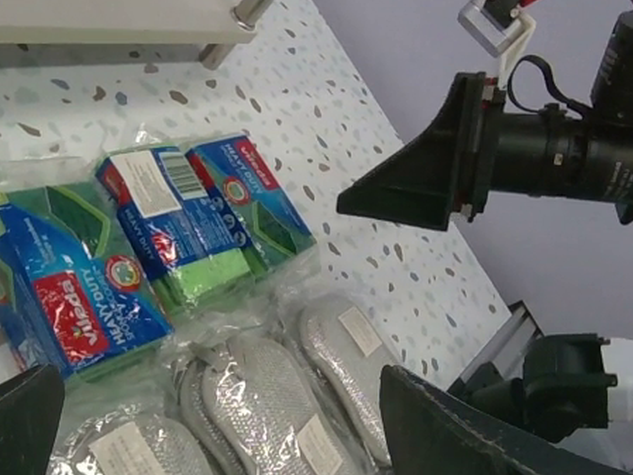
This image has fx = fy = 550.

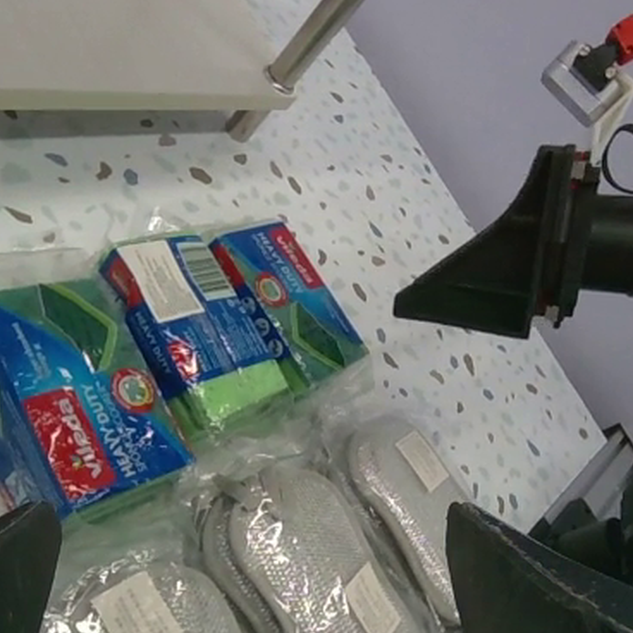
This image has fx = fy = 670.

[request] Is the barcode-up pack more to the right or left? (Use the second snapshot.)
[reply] left
